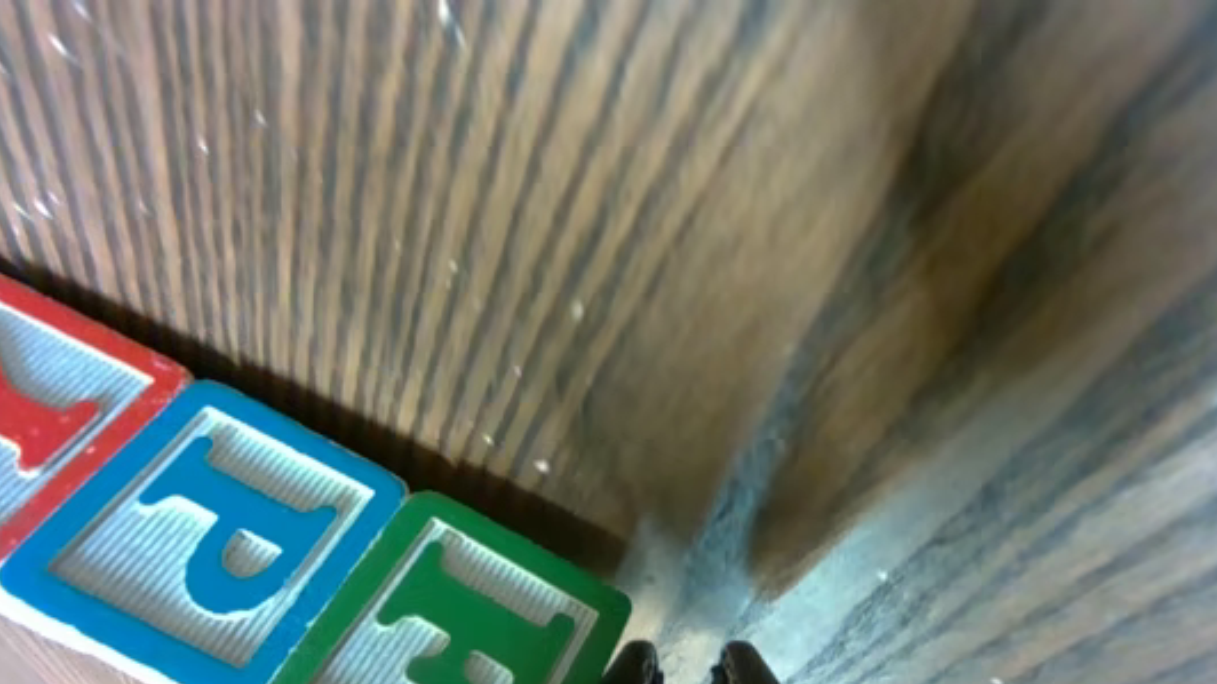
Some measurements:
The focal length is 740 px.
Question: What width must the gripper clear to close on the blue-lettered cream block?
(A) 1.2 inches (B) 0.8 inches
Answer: (A)

